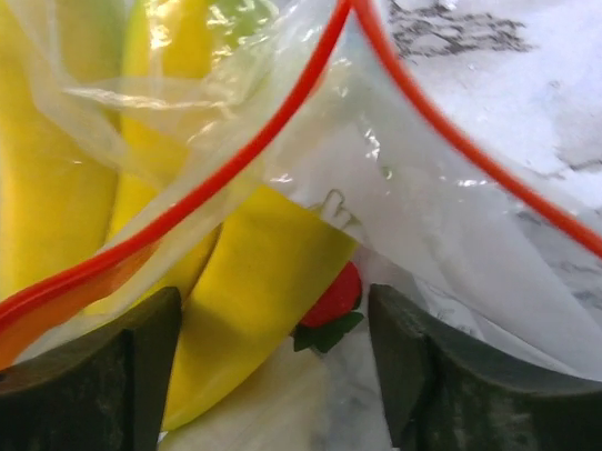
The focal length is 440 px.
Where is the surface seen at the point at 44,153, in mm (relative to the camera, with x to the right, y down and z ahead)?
(-104, -29, 176)

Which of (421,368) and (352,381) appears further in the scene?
(352,381)

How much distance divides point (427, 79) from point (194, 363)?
0.456 feet

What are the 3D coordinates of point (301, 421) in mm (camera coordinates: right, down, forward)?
(0, 85, 185)

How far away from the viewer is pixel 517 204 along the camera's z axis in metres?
0.153

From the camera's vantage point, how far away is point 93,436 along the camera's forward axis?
0.079m

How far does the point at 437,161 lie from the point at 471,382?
0.111 meters

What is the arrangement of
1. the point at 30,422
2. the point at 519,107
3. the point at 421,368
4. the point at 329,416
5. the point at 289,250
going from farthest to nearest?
the point at 329,416 → the point at 519,107 → the point at 289,250 → the point at 421,368 → the point at 30,422

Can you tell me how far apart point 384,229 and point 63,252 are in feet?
0.412

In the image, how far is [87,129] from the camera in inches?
6.94

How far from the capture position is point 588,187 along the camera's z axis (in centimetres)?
14.3

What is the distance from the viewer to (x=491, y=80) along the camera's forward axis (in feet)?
0.532

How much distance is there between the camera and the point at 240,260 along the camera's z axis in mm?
138

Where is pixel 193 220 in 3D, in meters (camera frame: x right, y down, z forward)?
(-0.036, -0.002, 0.146)

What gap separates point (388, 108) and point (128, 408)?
0.461 feet

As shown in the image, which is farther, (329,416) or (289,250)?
(329,416)

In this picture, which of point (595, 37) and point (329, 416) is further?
point (329, 416)

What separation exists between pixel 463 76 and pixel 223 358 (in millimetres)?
136

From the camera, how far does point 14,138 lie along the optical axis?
0.178 meters

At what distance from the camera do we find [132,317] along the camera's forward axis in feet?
0.361

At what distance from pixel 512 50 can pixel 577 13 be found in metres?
0.021

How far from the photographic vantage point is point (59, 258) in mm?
170

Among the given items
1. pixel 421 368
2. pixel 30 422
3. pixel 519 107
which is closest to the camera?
pixel 30 422
